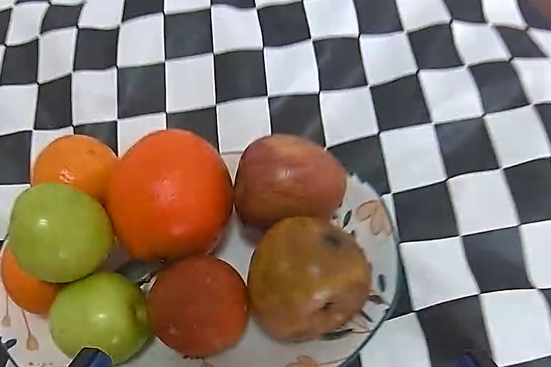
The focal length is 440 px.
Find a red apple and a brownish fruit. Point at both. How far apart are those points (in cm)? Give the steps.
Red apple: at (288, 179), depth ≈ 24.2 cm
Brownish fruit: at (309, 278), depth ≈ 21.1 cm
Difference across the image ≈ 5.3 cm
Depth difference = 24.2 - 21.1 = 3.1 cm
Distance = sqrt(difference across the image^2 + depth difference^2) = sqrt(5.3^2 + 3.1^2) = 6.1 cm
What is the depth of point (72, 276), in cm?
22.1
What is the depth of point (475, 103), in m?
0.284
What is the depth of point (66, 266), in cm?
21.6
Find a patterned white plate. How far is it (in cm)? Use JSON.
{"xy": [366, 211], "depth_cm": 27.6}
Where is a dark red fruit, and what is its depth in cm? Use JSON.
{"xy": [199, 306], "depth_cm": 21.9}
